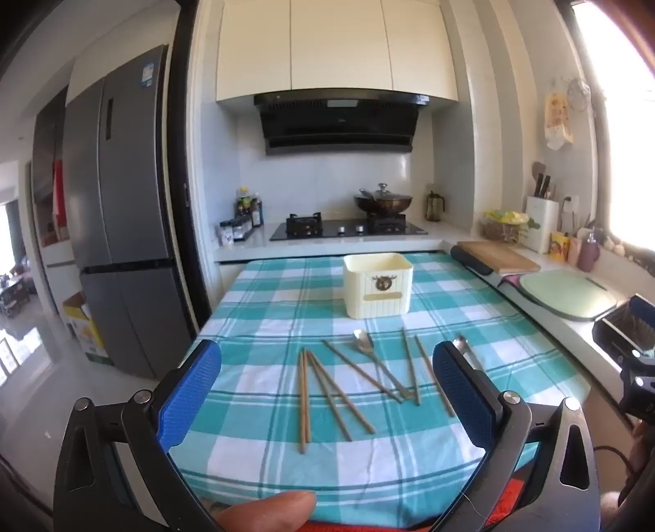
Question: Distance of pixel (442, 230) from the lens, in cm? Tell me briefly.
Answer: The distance from the camera to pixel (442, 230) is 123.1 cm.

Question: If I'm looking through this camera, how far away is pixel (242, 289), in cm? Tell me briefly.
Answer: From the viewpoint of this photo, pixel (242, 289) is 80.2 cm away.

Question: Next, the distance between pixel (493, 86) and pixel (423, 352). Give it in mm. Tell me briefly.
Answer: Between pixel (493, 86) and pixel (423, 352), the distance is 1390 mm.

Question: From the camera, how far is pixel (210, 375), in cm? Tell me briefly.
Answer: In this image, the depth of pixel (210, 375) is roughly 9.4 cm.

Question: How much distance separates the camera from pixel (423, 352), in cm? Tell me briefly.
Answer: From where the picture was taken, pixel (423, 352) is about 47.4 cm away.

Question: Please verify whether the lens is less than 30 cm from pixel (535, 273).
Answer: No

